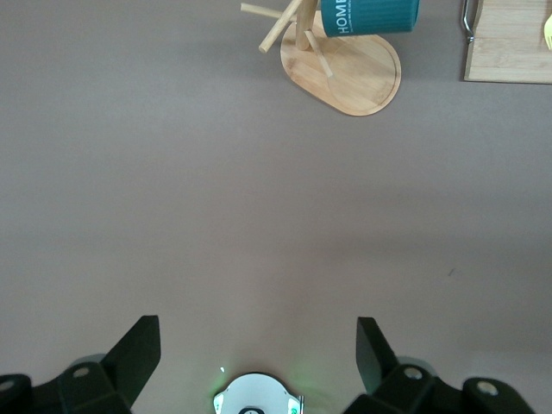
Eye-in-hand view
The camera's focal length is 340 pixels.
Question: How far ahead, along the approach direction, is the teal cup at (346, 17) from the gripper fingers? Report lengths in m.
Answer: 0.213 m

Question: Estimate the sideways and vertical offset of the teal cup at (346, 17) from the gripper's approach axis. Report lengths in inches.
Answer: Right by 3.2 in, then up by 9.9 in

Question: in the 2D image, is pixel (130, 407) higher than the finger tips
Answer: No

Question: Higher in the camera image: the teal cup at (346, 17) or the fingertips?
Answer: The teal cup at (346, 17)

